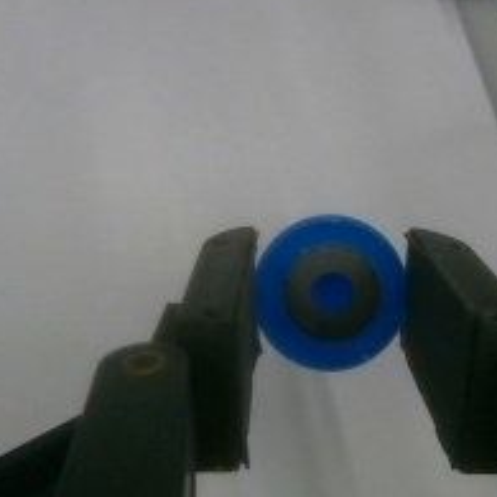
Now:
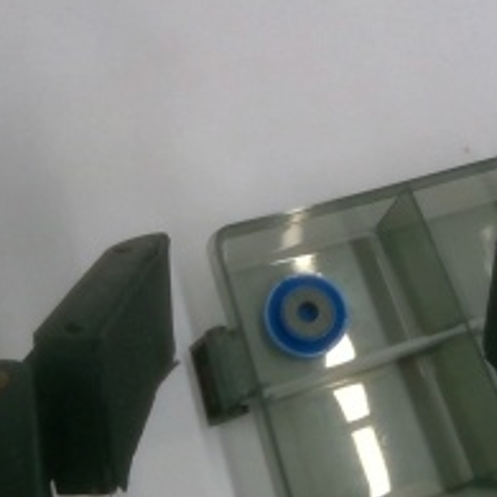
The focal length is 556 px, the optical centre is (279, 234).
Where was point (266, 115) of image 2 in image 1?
out of view
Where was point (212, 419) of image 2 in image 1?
out of view
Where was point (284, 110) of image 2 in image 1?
out of view
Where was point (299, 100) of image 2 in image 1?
out of view
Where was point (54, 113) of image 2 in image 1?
out of view
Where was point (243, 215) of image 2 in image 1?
out of view
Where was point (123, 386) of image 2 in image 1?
on the gripper
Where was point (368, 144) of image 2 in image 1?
out of view
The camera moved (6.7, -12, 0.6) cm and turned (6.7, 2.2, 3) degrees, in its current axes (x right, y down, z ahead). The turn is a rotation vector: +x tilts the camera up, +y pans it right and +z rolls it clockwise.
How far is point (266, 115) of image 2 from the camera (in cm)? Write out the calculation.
Match in image 1: out of view, so can't triangulate
Depth ≈ 22.8 cm
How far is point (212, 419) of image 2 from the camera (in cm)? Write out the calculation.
Match in image 1: out of view, so can't triangulate
Depth ≈ 17.2 cm
